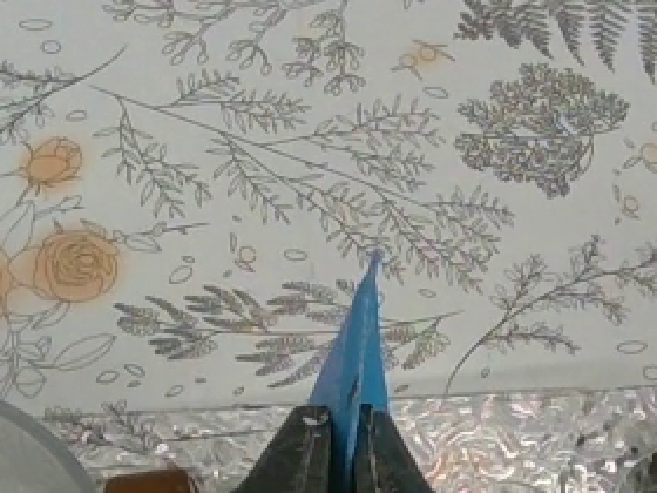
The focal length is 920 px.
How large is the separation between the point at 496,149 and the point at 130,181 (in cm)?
13.5

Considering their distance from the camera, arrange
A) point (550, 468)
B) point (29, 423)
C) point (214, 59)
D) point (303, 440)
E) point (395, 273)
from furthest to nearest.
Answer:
1. point (214, 59)
2. point (395, 273)
3. point (550, 468)
4. point (29, 423)
5. point (303, 440)

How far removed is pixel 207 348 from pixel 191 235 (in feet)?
0.13

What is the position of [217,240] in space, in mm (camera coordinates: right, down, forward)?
(-38, -2, 316)

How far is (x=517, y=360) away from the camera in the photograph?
313 mm

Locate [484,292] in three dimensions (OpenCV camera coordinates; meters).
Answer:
(0.055, 0.016, 0.322)

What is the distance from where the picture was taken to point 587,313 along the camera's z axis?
0.32 meters

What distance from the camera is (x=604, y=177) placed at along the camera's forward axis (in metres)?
0.35

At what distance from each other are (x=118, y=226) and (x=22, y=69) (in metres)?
0.07

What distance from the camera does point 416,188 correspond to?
1.105ft

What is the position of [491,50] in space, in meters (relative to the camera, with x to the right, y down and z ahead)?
(0.065, -0.077, 0.369)

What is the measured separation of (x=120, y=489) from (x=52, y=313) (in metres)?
0.12

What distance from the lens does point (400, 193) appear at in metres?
0.34

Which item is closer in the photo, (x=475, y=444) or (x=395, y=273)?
(x=475, y=444)

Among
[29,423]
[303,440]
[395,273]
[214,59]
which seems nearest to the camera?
[303,440]

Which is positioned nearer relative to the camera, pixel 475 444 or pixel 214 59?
pixel 475 444

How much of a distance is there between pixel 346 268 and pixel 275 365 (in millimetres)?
43

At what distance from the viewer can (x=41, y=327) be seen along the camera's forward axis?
0.29 m

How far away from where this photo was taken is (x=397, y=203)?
1.093ft

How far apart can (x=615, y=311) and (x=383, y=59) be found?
5.08 inches

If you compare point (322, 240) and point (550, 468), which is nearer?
point (550, 468)

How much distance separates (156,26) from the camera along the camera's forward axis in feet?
1.15

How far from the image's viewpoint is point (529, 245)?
33.3 centimetres
